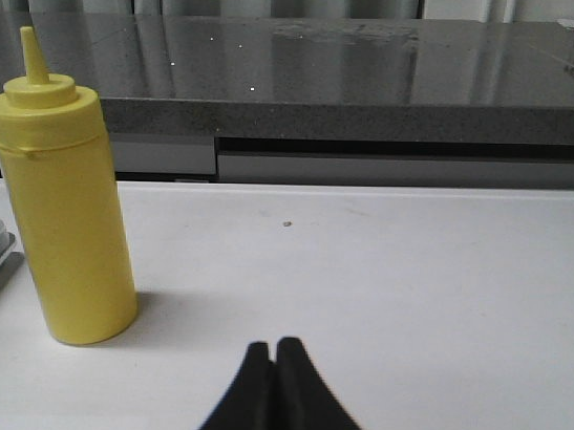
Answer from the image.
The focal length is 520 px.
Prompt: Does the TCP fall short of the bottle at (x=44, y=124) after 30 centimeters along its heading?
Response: no

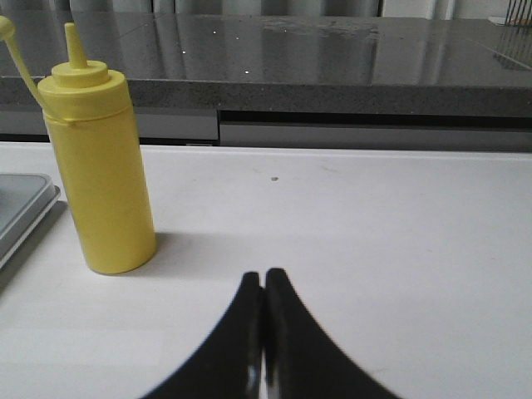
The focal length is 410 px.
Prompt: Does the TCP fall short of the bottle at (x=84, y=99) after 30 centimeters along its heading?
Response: no

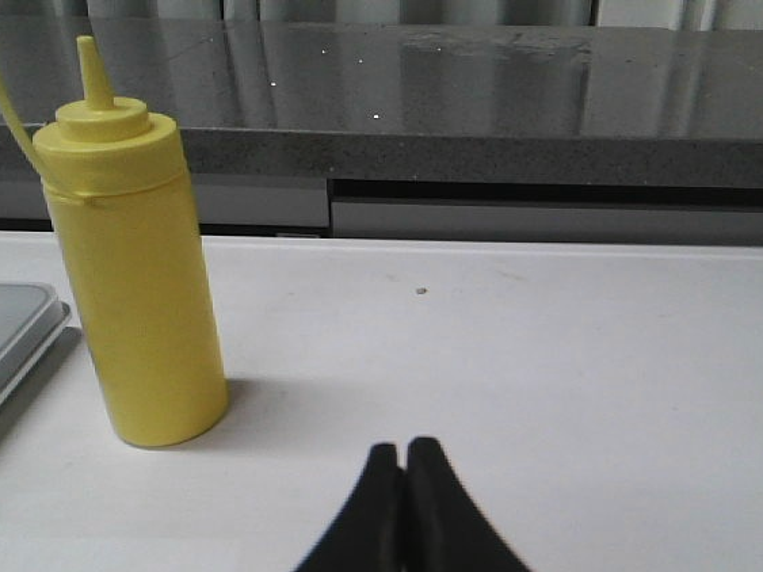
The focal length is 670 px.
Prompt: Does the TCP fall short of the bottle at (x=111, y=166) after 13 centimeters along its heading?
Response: yes

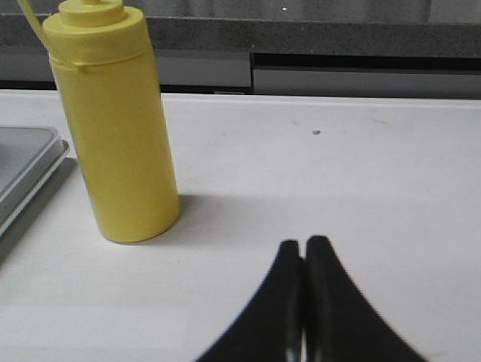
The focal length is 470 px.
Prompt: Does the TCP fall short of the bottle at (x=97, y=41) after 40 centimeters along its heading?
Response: no

